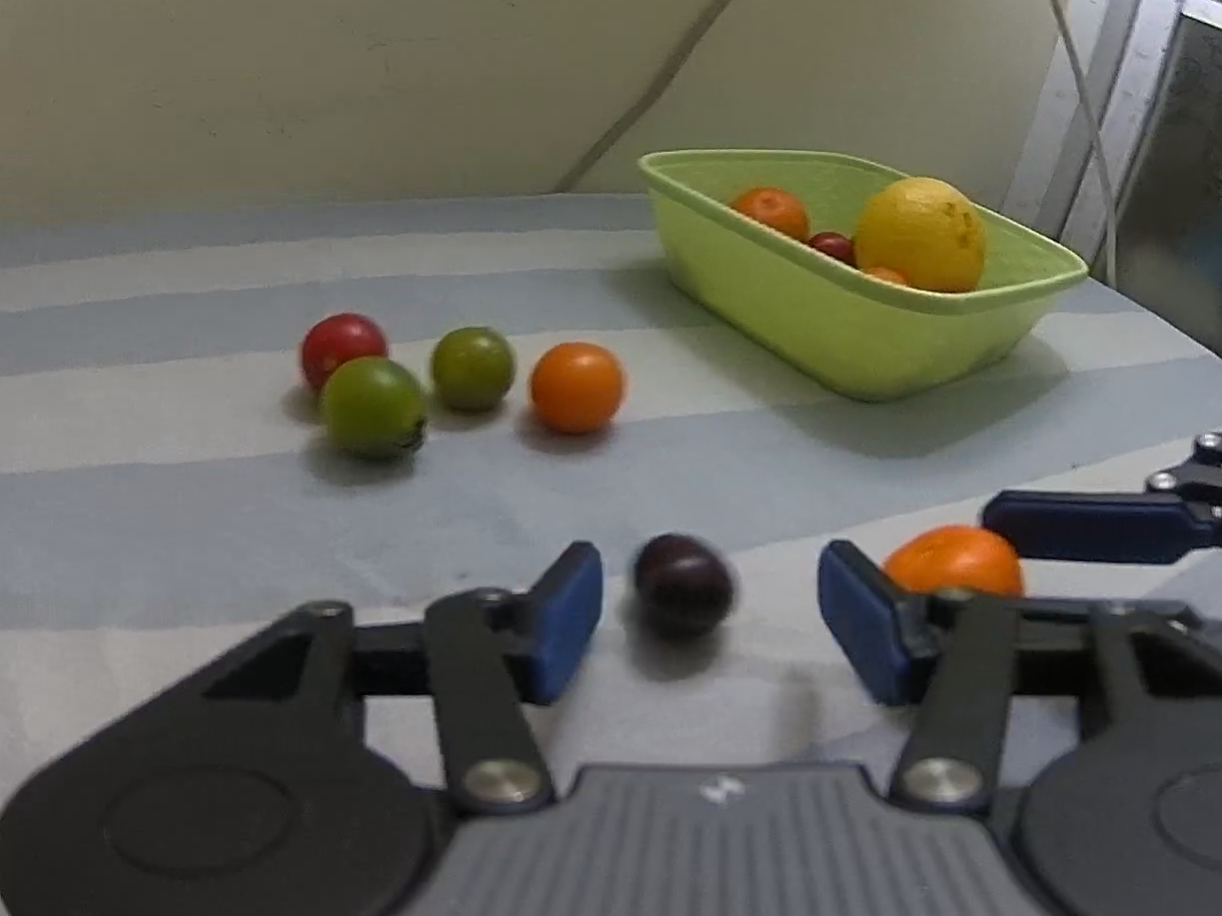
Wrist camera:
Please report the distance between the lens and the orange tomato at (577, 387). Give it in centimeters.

22.3 cm

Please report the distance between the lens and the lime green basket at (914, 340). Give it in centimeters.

26.0 cm

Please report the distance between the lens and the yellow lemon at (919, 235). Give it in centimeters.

32.1 cm

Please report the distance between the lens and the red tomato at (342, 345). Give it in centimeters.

20.9 cm

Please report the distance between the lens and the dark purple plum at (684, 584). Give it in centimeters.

16.0 cm

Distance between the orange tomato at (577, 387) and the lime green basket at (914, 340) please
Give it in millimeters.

120 mm

